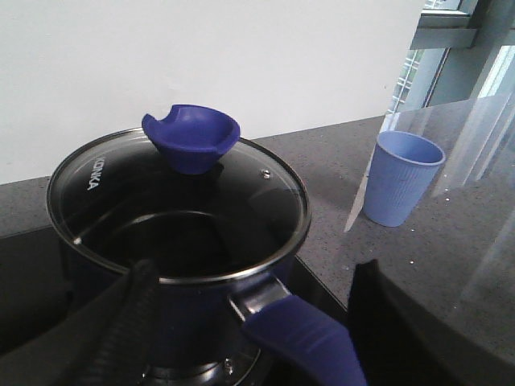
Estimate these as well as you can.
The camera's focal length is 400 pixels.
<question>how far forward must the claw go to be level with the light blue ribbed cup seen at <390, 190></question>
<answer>Looks like 13.5 in.</answer>
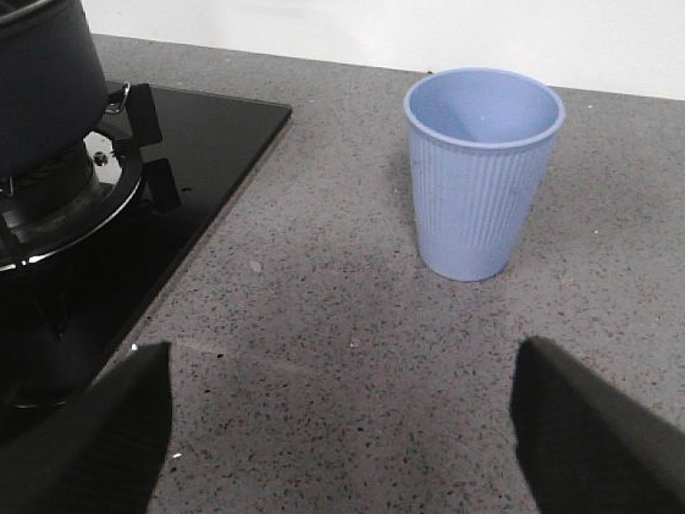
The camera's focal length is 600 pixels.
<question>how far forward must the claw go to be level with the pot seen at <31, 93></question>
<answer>Looks like 9.4 in.</answer>
